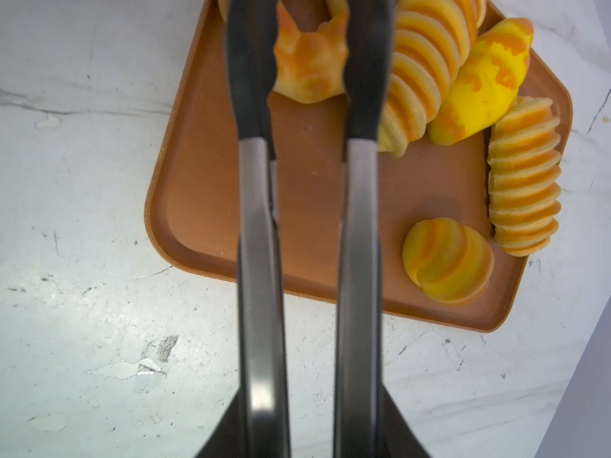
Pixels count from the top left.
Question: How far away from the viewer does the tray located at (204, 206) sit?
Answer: 16.8 centimeters

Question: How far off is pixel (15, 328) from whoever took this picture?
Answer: 14.5 centimeters

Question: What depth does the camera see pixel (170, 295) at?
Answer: 17.3 centimeters

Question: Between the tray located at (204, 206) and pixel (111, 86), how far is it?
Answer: 7.8 centimeters

